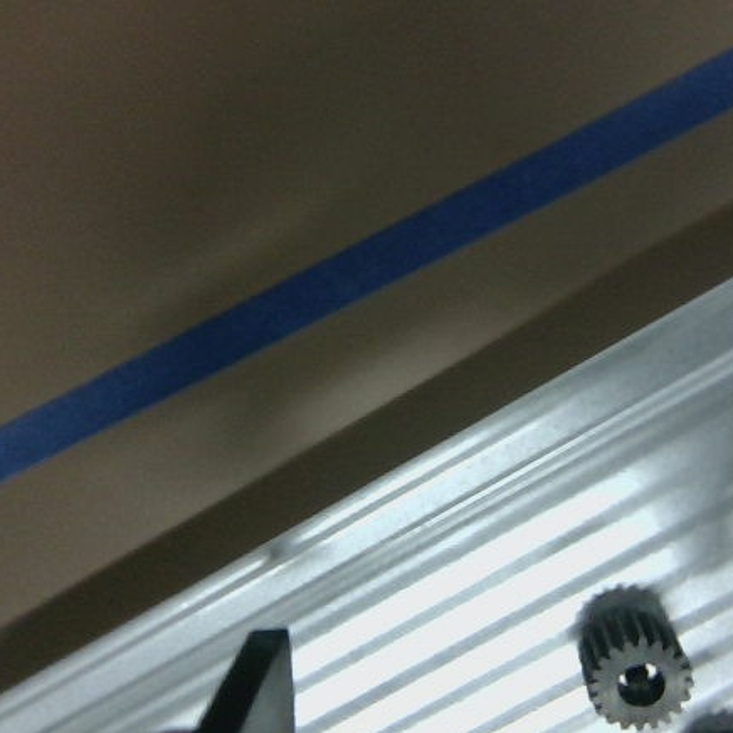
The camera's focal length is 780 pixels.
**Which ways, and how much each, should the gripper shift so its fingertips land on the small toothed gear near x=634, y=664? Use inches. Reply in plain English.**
For the jaws to reach the small toothed gear near x=634, y=664, they need to travel 0.9 inches right, 0.2 inches down and 0.0 inches back.

